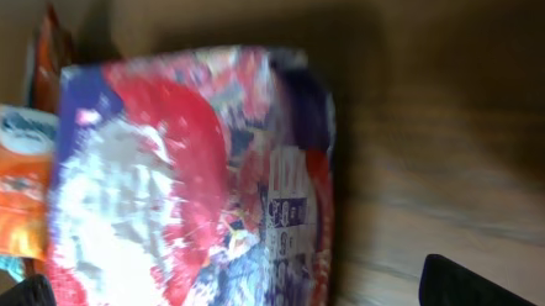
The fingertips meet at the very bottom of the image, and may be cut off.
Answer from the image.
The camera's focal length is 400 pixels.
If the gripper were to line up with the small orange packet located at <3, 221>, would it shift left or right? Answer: left
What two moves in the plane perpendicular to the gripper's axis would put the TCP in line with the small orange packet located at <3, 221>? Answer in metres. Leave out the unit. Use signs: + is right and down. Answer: [-0.104, 0.034]
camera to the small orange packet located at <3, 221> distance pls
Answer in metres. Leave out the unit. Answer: 0.185
